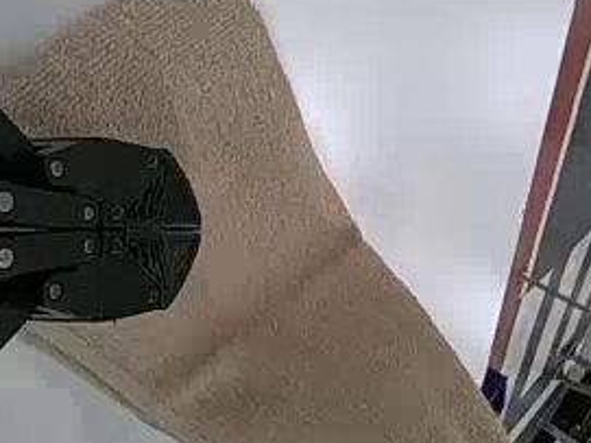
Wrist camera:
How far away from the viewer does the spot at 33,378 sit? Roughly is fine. around 25 centimeters
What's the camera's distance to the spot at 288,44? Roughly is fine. around 26 centimeters
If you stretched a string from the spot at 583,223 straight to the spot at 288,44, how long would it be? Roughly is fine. around 456 centimeters
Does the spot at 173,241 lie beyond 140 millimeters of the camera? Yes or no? yes
